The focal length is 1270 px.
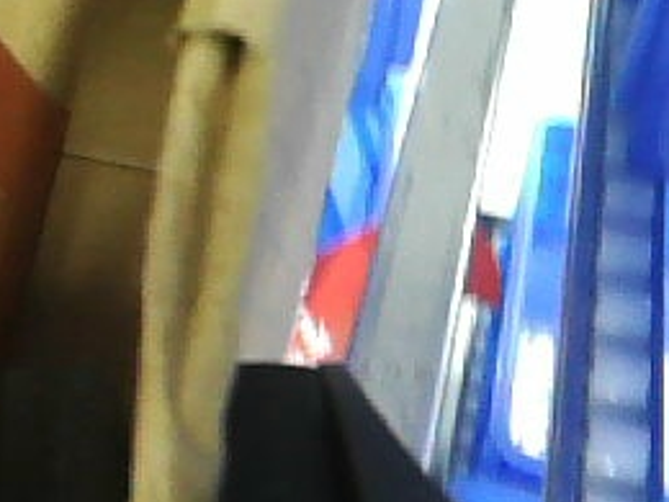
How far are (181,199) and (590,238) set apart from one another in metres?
0.512

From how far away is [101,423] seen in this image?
0.102 m

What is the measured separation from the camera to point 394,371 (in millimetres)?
529

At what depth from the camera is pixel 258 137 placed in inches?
3.40

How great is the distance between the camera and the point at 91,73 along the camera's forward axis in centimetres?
27.8

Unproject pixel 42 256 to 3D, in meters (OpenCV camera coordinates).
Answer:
(-0.062, 0.002, 0.268)

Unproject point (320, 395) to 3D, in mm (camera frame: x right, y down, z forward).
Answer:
(-1, 12, 109)

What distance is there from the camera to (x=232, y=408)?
4.13 inches

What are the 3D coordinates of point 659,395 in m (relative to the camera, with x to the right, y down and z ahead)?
(0.129, 0.057, 0.550)

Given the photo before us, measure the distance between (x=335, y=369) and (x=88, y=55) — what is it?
7.10 inches

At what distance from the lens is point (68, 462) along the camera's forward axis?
97 millimetres

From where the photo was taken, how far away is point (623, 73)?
1.992 feet

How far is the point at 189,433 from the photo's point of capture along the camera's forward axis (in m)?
0.085

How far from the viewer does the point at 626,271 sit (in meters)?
0.585
